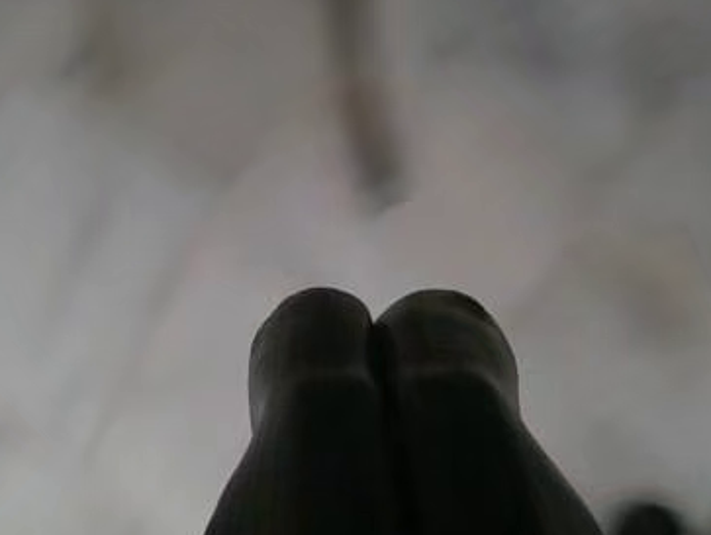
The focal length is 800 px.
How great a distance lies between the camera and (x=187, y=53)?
76.7 cm

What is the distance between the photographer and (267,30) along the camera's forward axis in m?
0.76

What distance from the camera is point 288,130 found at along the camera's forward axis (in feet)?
2.41

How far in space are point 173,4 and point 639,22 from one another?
0.45 meters

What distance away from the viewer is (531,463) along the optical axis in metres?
0.07

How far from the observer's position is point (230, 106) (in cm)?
75.1

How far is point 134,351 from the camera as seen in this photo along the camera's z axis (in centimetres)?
70.7

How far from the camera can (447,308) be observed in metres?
0.09

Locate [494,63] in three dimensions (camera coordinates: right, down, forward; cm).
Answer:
(12.7, -18.7, 75.9)

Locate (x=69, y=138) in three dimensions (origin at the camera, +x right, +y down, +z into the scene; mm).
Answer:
(-277, -125, 772)

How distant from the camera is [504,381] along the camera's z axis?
0.273 feet

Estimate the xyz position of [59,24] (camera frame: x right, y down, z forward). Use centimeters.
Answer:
(-29.2, -23.9, 79.1)

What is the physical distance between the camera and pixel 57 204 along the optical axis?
76.1cm
